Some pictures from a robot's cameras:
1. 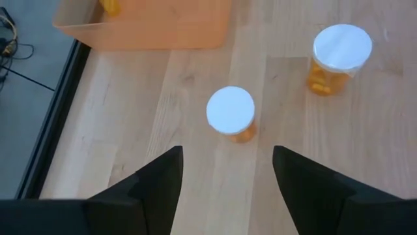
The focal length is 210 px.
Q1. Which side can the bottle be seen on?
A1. right

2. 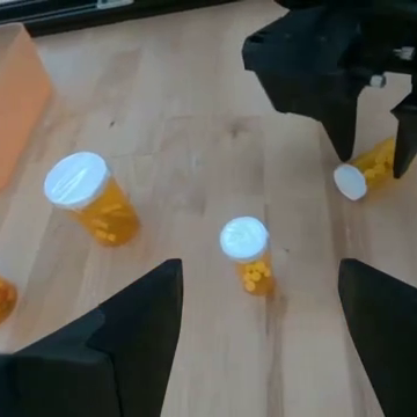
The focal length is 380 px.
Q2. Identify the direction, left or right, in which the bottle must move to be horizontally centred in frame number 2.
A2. right

